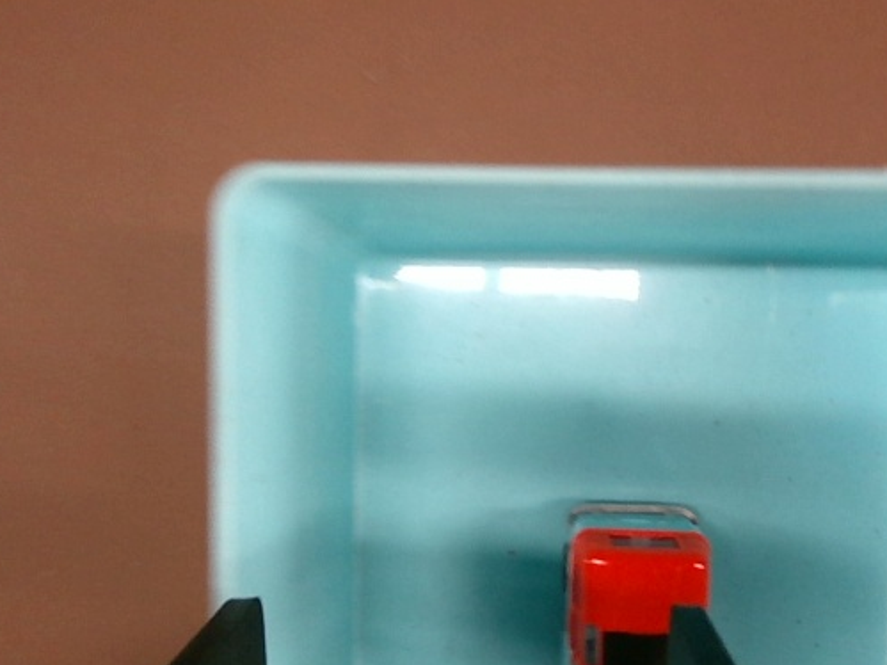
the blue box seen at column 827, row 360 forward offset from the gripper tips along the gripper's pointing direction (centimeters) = 11.6
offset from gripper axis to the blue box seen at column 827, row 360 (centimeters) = 13.6 to the right and 5.1 up
